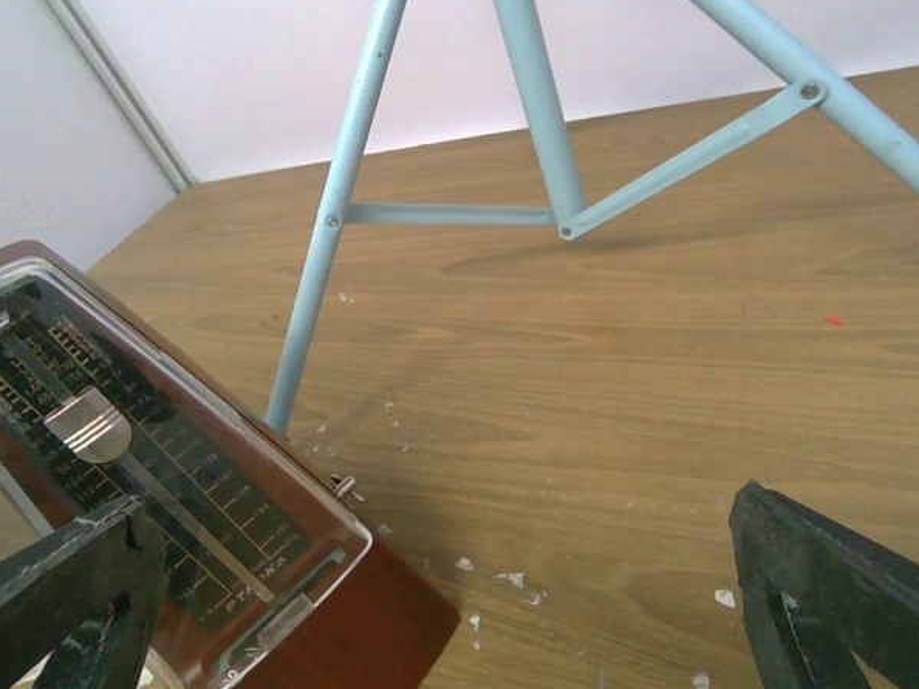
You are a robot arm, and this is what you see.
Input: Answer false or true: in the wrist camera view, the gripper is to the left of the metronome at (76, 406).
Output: false
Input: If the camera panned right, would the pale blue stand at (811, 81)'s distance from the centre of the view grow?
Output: no
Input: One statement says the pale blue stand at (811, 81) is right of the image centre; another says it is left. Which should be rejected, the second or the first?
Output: the second
